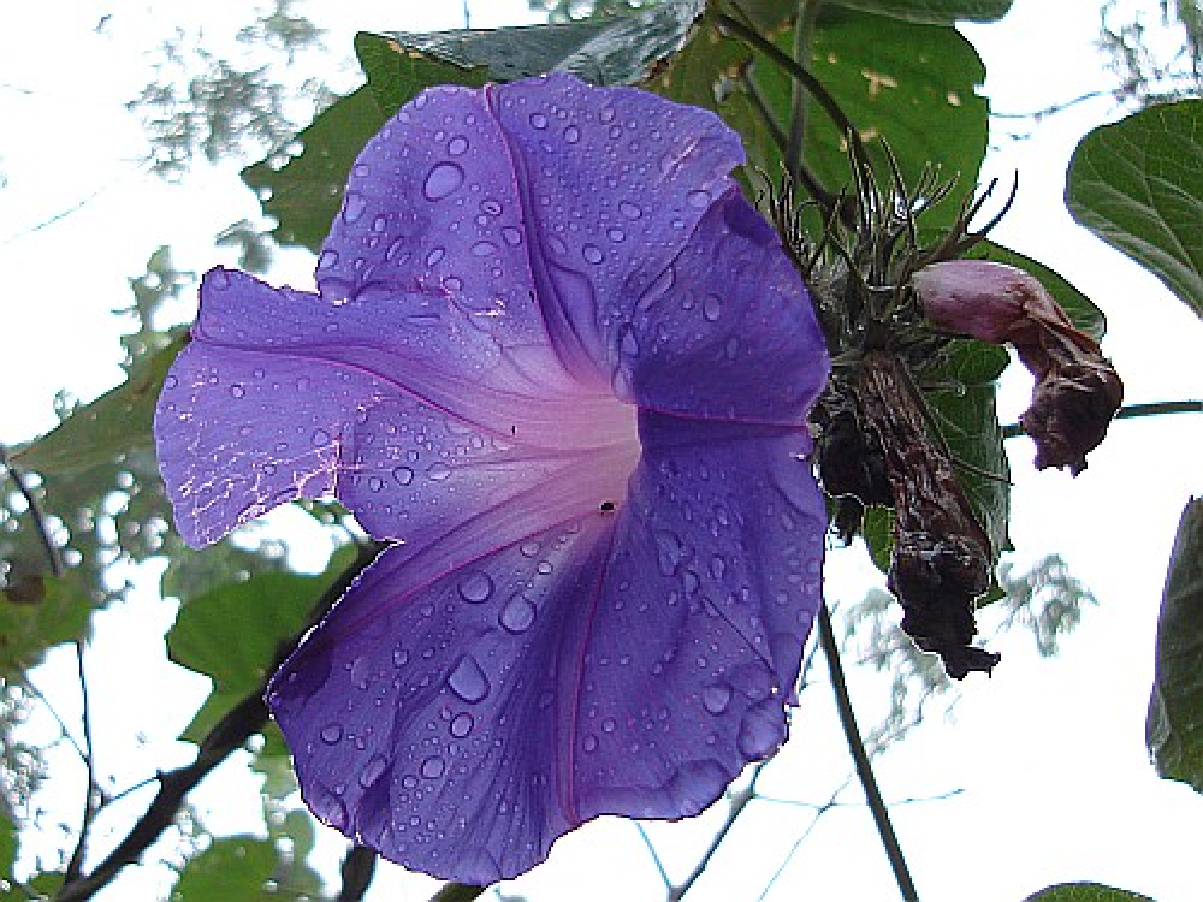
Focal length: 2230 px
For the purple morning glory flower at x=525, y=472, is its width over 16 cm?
no

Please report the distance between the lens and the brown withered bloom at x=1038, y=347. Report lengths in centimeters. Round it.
23 cm

